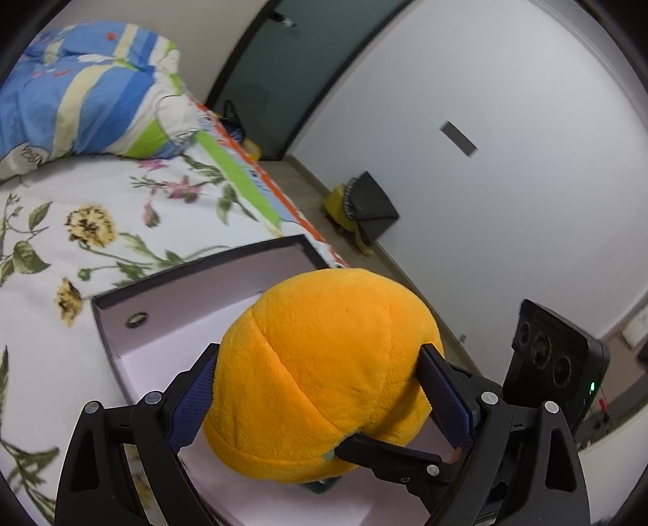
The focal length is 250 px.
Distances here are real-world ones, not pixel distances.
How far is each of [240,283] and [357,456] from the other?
0.19m

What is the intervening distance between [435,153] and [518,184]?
0.58 meters

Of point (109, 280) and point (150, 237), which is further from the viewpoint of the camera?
point (150, 237)

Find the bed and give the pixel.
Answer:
(61, 227)

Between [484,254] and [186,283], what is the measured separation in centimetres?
167.7

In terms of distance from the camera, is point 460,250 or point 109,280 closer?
point 109,280

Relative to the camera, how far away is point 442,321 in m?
1.68

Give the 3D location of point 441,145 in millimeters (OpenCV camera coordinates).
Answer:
(749, -815, 1278)

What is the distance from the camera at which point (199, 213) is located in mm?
330

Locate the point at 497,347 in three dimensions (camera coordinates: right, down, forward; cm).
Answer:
(133.9, 54.8, 149.5)

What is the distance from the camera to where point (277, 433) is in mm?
85

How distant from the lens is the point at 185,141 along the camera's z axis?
36.1 centimetres

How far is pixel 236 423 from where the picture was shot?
88 millimetres

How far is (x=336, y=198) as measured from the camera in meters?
1.56

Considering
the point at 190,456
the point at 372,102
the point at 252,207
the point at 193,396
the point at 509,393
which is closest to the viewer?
the point at 193,396

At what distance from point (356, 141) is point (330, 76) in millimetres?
518

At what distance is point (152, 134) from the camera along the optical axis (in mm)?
293

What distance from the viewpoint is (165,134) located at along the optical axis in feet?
1.03
